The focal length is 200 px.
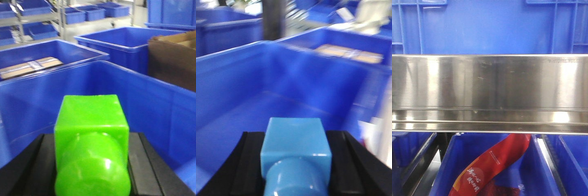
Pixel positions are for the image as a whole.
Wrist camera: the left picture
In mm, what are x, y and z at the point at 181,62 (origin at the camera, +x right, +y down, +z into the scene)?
(233, -100, 582)

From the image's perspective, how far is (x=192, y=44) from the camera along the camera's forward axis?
2.458ft

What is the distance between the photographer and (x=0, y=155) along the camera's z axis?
0.886 feet

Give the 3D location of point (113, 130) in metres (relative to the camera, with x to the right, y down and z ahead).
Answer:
(0.006, 0.014, 0.085)

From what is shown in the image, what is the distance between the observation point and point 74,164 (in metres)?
0.075

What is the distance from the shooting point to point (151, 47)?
688 mm

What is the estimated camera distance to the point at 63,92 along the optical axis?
568 mm

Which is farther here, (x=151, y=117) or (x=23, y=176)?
(x=151, y=117)

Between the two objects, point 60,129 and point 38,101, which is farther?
point 38,101

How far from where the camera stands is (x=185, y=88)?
58.8 centimetres

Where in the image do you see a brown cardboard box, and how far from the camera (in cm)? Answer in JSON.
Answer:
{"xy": [191, 60], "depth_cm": 54.6}

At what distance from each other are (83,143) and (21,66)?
849 mm

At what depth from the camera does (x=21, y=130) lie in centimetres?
53.9

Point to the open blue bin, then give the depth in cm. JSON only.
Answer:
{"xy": [174, 118], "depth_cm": 41.2}

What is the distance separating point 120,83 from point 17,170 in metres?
0.475

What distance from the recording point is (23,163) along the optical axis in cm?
8.4

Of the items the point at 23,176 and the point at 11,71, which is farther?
the point at 11,71

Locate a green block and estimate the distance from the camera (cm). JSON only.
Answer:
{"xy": [91, 118], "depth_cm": 9.0}

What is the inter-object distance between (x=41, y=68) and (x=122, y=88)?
16.34 inches

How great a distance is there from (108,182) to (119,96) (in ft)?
1.619
